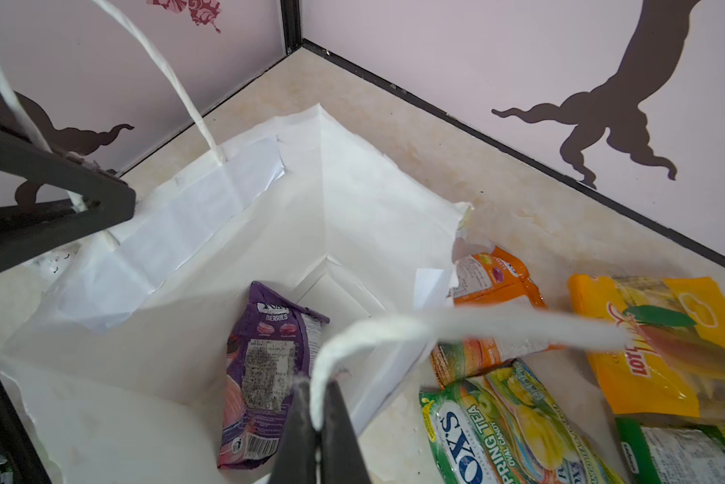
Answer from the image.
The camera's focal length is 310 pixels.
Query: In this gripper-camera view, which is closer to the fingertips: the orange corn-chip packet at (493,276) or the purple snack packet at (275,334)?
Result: The purple snack packet
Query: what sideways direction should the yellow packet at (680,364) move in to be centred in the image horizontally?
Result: Left
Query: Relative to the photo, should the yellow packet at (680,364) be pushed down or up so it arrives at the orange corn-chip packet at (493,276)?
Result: Up
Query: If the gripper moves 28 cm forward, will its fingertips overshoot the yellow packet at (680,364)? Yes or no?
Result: Yes
